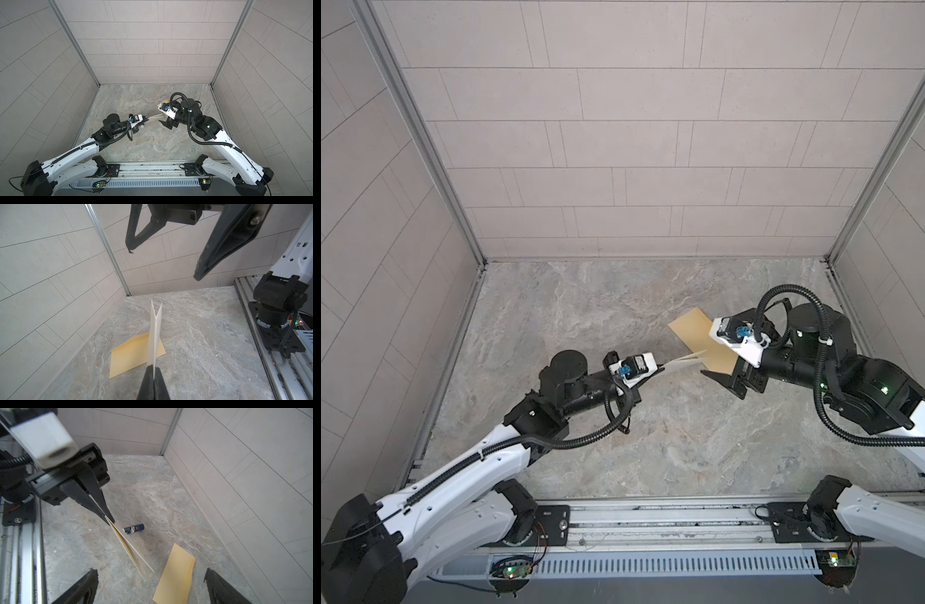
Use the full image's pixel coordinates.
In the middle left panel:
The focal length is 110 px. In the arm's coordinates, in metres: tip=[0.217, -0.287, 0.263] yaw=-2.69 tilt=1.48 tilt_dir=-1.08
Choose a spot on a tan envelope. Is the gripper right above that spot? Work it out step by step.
Tan envelope: pixel (128, 356)
Spot straight below the gripper: (150, 371)
Gap right in the picture ≈ -0.176 m
Gap up in the picture ≈ 0.219 m
Picture right, in the arm's axes = (cos(yaw), sin(yaw)) = (cos(-2.69), sin(-2.69)) = (-0.900, -0.436)
Picture up, in the arm's axes = (-sin(yaw), cos(yaw)) = (0.436, -0.900)
Move = gap right * picture right + gap up * picture up = -0.176 * (-0.900, -0.436) + 0.219 * (0.436, -0.900) = (0.254, -0.120) m
Target = tip + move = (0.217, -0.287) + (0.254, -0.120) = (0.471, -0.407) m
Distance to move = sqrt(0.254^2 + (-0.120)^2) = 0.281 m
Lined up (within 0.02 m)? 0.281 >= 0.02, so no
